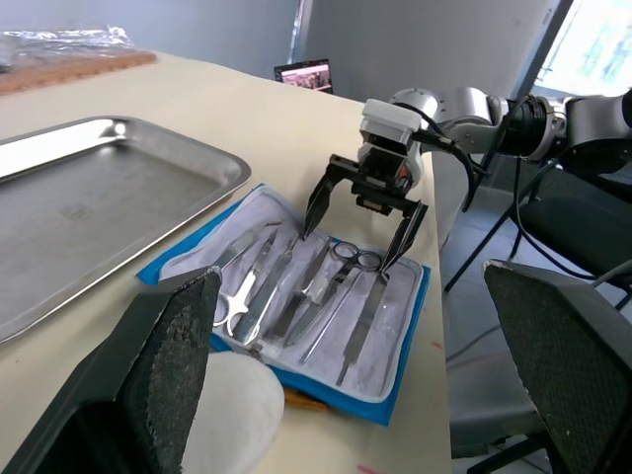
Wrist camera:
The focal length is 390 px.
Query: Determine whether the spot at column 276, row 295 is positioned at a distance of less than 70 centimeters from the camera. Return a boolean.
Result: True
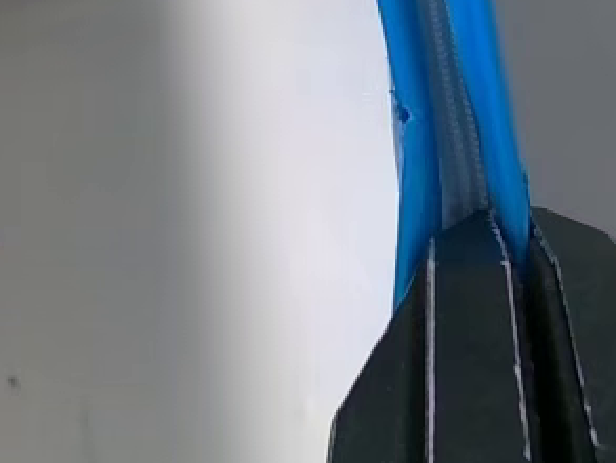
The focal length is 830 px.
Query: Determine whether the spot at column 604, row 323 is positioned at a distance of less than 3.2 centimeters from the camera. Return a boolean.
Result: False
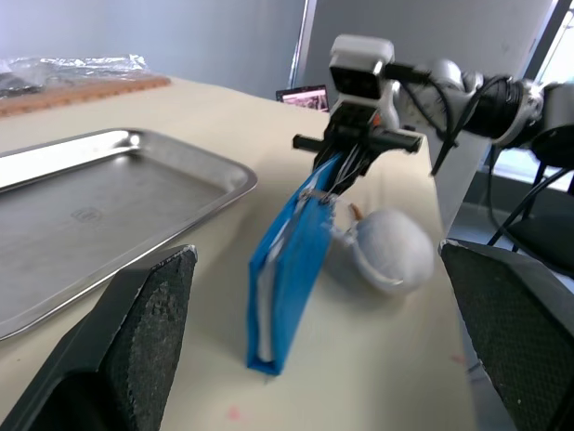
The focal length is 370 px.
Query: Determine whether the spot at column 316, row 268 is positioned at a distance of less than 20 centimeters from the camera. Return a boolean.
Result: False
